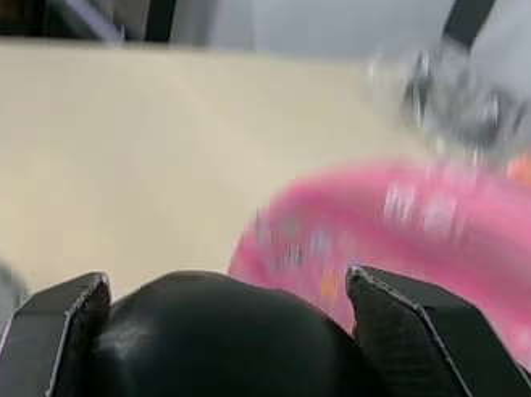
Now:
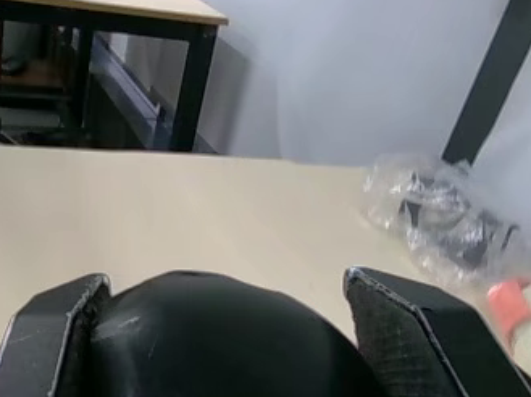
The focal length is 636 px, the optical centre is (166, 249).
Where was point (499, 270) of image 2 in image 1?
[516, 146]
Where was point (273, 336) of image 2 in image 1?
on the gripper
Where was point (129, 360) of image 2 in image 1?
on the gripper
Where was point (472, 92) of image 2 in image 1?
out of view
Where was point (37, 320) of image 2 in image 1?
on the gripper
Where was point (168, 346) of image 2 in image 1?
on the gripper
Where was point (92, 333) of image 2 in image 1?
on the gripper
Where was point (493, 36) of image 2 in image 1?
out of view
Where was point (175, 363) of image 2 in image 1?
on the gripper
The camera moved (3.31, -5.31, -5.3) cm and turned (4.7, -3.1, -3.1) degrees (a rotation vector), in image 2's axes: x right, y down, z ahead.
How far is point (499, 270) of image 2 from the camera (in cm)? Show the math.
In image 1: (516, 146)
Lens distortion: small
Corrected for the turn = (516, 146) rotated by (-4.7, 3.1, 3.1) degrees = (563, 217)
Parallax in x = 563 - 499 = 64 px
Pixels from centre = 563 - 166 = 397 px
Depth = (focal length × move right - pixels from centre × move ahead) / parallax = (636 × 3.31 - 397 × (-5.3)) / 64 = (2105.16 - (-2104.1)) / 64 = 4209.26 / 64 = 65.8 cm
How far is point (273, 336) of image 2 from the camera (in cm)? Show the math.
In image 1: it moves with the camera, so can't triangulate
Depth ≈ 7.7 cm
